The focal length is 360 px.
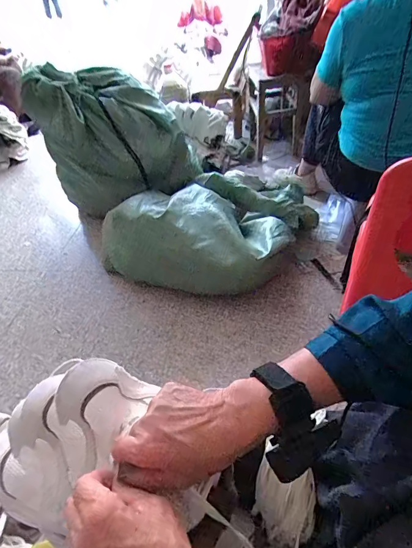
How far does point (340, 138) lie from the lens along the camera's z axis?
3.594ft

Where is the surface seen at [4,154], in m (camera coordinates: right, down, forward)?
(-1.222, -0.725, 2.210)

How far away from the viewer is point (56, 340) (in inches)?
46.70

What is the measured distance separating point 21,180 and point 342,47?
182.8 cm

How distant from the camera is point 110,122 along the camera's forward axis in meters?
1.31

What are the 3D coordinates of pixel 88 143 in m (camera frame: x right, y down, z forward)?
(-0.420, -0.466, 1.300)

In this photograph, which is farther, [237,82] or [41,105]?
[237,82]

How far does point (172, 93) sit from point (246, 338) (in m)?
1.71

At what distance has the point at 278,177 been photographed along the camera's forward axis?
1.58 meters

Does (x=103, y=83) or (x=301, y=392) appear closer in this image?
(x=301, y=392)

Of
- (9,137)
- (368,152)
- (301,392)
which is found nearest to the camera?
(301,392)

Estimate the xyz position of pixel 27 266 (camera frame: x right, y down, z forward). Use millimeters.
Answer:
(-733, -29, 1494)

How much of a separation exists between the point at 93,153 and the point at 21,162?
1.23m

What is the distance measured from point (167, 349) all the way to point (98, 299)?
356mm

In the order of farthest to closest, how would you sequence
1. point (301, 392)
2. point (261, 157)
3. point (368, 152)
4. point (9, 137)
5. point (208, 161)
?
point (9, 137) → point (261, 157) → point (208, 161) → point (368, 152) → point (301, 392)

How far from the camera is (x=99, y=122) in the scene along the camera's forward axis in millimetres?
1300

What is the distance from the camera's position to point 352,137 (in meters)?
1.08

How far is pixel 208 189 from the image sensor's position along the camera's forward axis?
4.147 feet

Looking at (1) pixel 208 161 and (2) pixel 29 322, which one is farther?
(1) pixel 208 161

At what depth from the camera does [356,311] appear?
0.36 m

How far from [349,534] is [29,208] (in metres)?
1.87

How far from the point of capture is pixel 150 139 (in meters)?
1.34

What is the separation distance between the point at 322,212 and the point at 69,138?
3.304 ft
